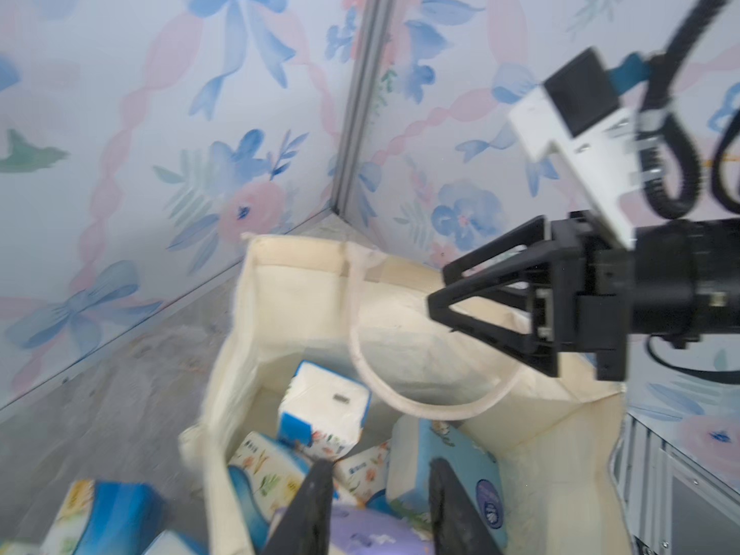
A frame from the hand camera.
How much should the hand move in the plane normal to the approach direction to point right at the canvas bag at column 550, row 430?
To line the gripper up with the canvas bag at column 550, row 430 in its own frame, it should move 0.172 m to the right and 0.200 m down.
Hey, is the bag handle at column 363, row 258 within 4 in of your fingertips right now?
no
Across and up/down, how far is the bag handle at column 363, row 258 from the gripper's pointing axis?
Move the gripper 0.017 m to the left and 0.041 m down.
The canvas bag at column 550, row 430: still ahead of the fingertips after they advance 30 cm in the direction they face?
no
